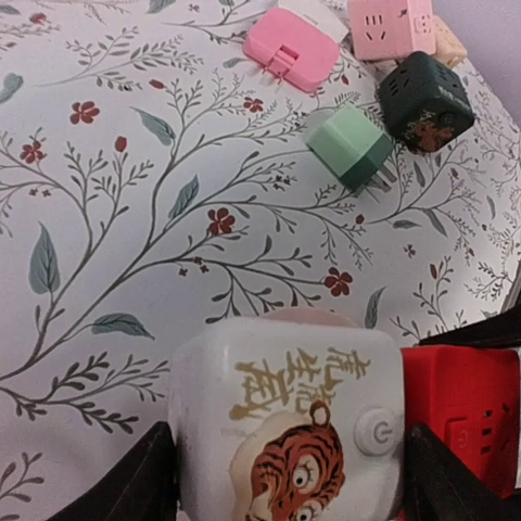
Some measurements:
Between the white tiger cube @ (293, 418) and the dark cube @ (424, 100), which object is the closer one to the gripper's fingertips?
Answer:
the white tiger cube
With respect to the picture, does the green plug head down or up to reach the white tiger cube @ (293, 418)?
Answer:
down
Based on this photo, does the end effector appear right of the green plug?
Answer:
no
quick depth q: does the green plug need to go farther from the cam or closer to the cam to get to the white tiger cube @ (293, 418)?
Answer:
closer
